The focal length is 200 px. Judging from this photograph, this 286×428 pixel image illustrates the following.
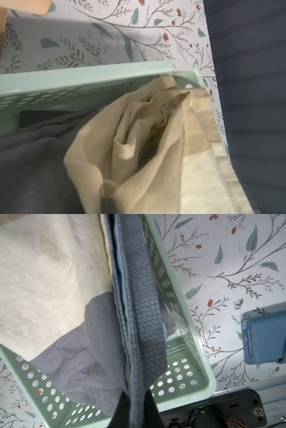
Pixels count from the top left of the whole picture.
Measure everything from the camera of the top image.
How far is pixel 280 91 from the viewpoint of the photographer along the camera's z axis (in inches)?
19.03

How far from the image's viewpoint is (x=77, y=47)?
227 mm

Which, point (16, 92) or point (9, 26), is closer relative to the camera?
point (16, 92)

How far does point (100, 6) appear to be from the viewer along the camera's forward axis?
0.847 feet

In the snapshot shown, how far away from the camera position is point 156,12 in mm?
350

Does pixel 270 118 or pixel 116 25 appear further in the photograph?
pixel 270 118

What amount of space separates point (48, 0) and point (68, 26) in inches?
4.49

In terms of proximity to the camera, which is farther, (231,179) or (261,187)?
(261,187)

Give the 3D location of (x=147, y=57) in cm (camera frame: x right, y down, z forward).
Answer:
(0.3, -7.4, 32.1)

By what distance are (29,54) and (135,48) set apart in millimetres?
162

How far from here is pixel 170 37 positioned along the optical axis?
37.3 cm

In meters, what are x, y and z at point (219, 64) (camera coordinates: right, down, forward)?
(0.177, -0.100, 0.541)

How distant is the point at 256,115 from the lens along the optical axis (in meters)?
0.515

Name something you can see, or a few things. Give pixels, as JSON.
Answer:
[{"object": "pillowcase", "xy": [164, 165]}]

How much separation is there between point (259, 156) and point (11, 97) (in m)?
0.539

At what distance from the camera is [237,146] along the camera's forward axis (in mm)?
549

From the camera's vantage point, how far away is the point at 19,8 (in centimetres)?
10.6
